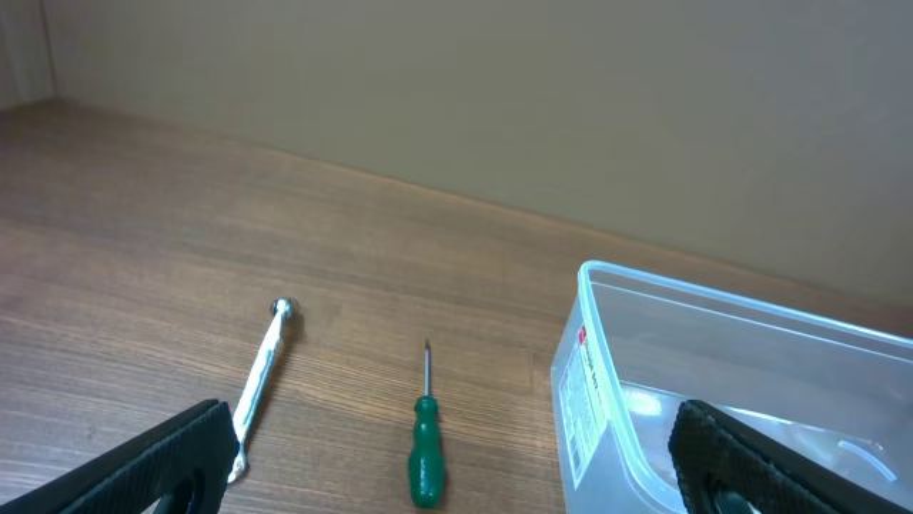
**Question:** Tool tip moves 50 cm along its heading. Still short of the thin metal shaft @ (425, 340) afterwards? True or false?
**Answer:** false

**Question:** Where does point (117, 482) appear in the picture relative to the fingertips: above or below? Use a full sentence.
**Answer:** Point (117, 482) appears below the fingertips in the picture.

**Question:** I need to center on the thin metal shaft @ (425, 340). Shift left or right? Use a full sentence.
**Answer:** Compared with the jaws, the thin metal shaft @ (425, 340) is off to the left.

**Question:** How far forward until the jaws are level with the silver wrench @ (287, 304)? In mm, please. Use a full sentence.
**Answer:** To be level with the silver wrench @ (287, 304), the gripper must still advance 217 mm.

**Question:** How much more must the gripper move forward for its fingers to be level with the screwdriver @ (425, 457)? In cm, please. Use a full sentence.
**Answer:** The axial distance from the jaws to the screwdriver @ (425, 457) is 11.5 cm.

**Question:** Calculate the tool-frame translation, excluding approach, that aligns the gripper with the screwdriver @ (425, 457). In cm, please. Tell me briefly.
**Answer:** The gripper should go 1.8 cm left and 14.5 cm down.

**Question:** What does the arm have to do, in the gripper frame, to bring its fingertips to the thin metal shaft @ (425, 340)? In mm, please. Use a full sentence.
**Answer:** It's 26 mm left, 147 mm down and 229 mm forward in the gripper's frame.

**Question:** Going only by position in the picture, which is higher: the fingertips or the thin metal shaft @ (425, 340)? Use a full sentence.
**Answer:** The thin metal shaft @ (425, 340) is higher in the picture.

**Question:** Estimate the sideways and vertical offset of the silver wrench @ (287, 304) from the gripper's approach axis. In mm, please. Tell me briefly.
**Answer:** Move the gripper 125 mm left and 107 mm down.

